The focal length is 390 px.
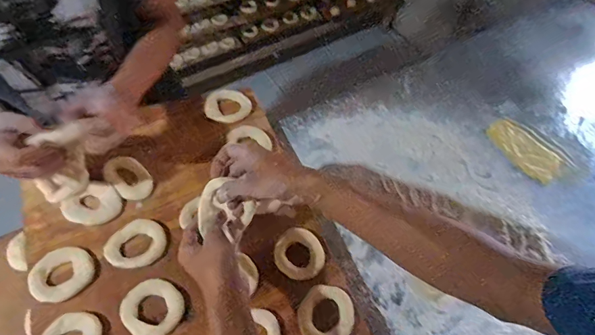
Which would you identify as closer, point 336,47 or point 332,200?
point 332,200

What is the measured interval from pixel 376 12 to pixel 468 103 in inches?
44.94

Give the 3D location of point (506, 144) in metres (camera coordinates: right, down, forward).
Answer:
(0.427, -0.048, 0.800)

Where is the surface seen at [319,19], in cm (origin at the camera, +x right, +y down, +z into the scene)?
(10.2, -68.6, 181.9)

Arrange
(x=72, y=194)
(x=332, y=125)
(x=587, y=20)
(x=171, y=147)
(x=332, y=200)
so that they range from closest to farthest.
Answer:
(x=332, y=200) < (x=72, y=194) < (x=171, y=147) < (x=332, y=125) < (x=587, y=20)

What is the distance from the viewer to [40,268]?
554 mm

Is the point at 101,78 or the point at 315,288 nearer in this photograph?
the point at 315,288

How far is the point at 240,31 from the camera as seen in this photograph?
171.8cm

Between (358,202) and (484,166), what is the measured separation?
1.417ft

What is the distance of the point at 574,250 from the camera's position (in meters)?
0.687

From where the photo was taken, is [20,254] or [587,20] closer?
[20,254]

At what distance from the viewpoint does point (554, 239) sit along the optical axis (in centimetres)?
69.6

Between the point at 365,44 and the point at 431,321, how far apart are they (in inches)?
33.19

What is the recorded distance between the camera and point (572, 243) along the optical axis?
69.5 centimetres

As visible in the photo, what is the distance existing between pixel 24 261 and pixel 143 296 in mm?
188

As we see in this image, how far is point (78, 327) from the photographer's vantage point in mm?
523

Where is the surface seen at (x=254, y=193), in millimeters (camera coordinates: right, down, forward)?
(-52, 32, 478)

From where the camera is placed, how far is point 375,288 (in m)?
0.632

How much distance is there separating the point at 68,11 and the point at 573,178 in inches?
36.76

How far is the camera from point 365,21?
5.999ft

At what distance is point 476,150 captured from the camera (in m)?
0.789

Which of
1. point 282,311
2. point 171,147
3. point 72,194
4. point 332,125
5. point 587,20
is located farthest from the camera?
point 587,20
